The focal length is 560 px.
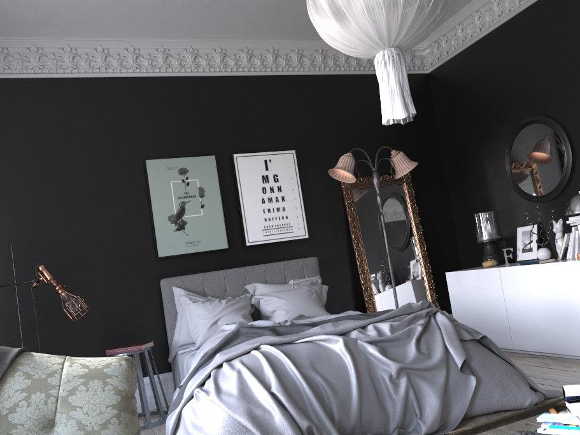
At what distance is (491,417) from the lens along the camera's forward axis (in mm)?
3721

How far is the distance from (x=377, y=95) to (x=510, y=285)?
9.85ft

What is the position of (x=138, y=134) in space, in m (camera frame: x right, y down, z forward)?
(-1.63, -0.90, 6.15)

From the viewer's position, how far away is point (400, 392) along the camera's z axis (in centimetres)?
359

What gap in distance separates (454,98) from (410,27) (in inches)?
180

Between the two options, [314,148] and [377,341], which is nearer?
[377,341]

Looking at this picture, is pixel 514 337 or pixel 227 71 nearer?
pixel 514 337

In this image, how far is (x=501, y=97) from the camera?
20.9 ft

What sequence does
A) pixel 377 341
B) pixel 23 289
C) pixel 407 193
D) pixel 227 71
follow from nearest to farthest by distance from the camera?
pixel 377 341
pixel 23 289
pixel 227 71
pixel 407 193

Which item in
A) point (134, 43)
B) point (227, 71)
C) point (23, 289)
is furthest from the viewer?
point (227, 71)

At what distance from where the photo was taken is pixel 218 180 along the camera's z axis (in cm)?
632

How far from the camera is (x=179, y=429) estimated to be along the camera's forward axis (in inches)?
143

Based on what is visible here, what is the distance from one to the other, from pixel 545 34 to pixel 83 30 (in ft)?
15.4

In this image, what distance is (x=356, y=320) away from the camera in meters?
4.24

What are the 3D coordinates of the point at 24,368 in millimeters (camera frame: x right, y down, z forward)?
(-892, 508, 1912)

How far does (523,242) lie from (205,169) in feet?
11.8

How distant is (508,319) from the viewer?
18.7 ft

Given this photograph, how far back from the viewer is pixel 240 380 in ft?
11.4

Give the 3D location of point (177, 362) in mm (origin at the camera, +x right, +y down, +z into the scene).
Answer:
(-1075, 1394, 5425)

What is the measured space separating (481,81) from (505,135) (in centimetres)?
76

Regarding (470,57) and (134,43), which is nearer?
(134,43)

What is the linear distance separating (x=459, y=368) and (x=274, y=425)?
1.34 m

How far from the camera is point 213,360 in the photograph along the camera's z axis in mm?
3863
